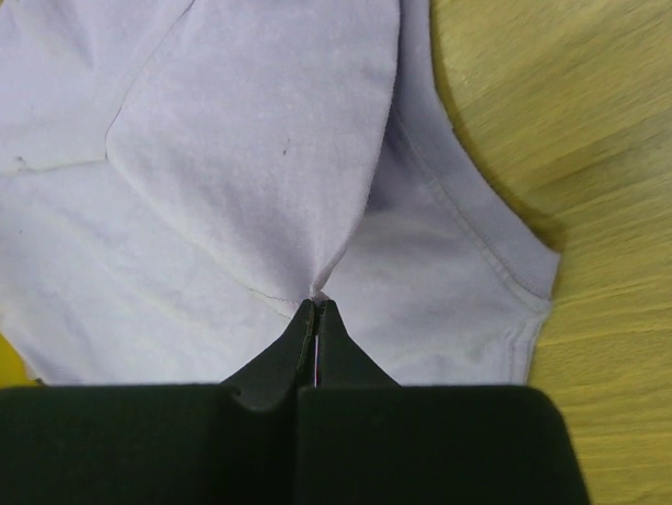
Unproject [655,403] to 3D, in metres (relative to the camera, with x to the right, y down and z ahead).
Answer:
(0.142, 0.067, 0.189)

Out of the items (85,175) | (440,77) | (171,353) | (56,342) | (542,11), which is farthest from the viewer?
(56,342)

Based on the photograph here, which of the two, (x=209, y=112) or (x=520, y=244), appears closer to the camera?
(x=520, y=244)

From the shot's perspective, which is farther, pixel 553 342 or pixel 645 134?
pixel 553 342

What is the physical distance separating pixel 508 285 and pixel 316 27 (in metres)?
0.140

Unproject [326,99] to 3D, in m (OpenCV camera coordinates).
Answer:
(-0.004, -0.069, 0.193)

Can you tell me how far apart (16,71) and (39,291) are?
24.2 centimetres

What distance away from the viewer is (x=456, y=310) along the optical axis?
0.213 metres

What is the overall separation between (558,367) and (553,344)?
0.043ft

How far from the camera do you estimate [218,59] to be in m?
0.215

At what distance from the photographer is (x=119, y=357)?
42.5 centimetres

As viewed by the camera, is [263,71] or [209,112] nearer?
[263,71]

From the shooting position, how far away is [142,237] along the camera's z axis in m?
0.320

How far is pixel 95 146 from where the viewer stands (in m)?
0.299

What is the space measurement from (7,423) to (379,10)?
0.592 ft

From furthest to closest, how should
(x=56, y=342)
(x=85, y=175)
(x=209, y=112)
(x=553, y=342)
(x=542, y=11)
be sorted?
(x=56, y=342) → (x=85, y=175) → (x=209, y=112) → (x=553, y=342) → (x=542, y=11)

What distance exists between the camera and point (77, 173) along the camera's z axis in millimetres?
327

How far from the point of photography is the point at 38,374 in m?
0.559

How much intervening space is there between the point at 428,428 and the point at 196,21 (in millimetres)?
235

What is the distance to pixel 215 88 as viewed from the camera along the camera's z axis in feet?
0.730

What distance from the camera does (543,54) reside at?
15.5 cm

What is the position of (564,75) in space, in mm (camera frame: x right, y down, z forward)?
(83, -64, 154)

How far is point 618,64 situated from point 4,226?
51.4 centimetres
